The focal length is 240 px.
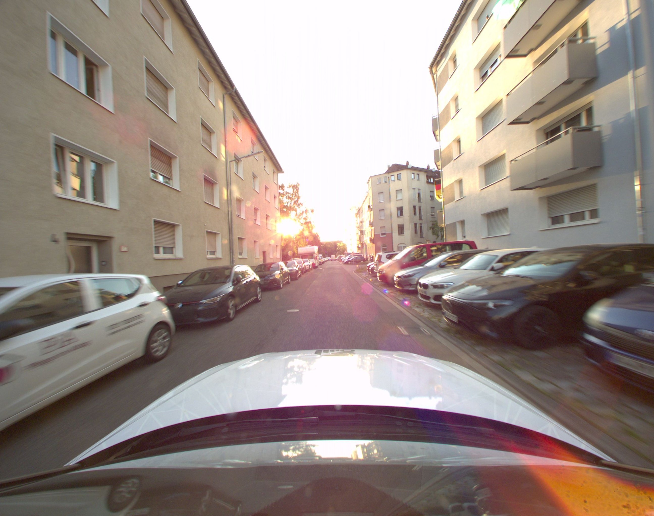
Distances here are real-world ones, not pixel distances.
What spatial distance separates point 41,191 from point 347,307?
8107 millimetres

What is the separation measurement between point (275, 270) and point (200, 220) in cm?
479

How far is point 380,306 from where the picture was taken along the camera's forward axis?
23.5ft

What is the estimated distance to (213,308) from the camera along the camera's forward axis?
574 centimetres

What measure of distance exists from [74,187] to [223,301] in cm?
560

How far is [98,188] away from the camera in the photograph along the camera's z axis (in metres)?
8.08

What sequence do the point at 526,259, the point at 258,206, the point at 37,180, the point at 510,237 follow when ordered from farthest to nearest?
1. the point at 258,206
2. the point at 510,237
3. the point at 37,180
4. the point at 526,259

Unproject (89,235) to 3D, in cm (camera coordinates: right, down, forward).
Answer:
(-700, -60, 707)

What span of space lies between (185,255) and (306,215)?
33979 millimetres

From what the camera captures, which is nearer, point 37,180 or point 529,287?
point 529,287

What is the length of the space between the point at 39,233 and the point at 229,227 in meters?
10.8

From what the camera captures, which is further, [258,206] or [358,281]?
[258,206]

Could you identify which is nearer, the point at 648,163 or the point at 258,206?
the point at 648,163

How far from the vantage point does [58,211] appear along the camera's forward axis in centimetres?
623

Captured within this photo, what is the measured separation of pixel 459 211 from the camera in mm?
16657

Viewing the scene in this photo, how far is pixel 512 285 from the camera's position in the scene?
398 centimetres

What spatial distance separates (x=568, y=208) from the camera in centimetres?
935

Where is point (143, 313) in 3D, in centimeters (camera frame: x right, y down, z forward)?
(-282, 84, 367)

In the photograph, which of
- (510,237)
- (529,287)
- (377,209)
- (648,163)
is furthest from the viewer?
(377,209)

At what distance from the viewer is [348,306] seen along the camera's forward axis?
716 cm

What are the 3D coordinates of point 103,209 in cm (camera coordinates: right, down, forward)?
(-696, -141, 747)

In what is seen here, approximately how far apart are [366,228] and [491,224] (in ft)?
159

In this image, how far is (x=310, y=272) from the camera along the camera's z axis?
2386 cm
